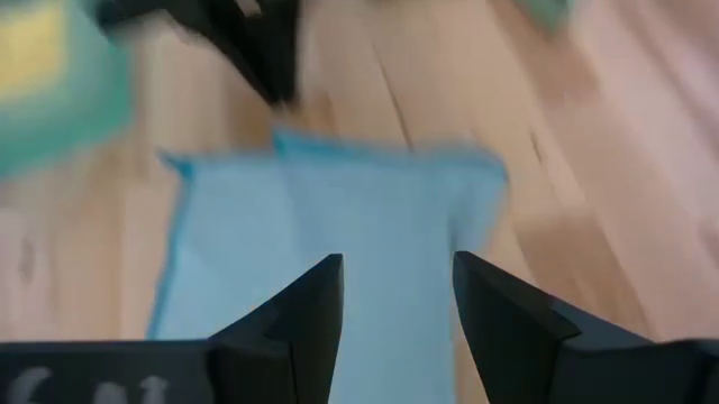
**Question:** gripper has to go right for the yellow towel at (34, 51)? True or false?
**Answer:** false

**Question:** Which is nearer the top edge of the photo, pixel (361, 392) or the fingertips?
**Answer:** The fingertips are closer to the top edge than pixel (361, 392).

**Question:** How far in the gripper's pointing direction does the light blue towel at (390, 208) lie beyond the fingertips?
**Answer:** That'd be 12.0 cm.

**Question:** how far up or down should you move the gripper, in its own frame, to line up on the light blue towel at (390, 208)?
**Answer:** Move 2.5 cm down.

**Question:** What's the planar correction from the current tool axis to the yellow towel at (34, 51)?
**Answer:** It's 33.4 cm left and 7.8 cm up.

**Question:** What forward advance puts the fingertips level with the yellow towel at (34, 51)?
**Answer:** About 28.8 cm along the axis.

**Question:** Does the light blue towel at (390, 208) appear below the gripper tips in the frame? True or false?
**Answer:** False.

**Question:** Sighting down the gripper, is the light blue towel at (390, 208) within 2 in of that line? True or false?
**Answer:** true

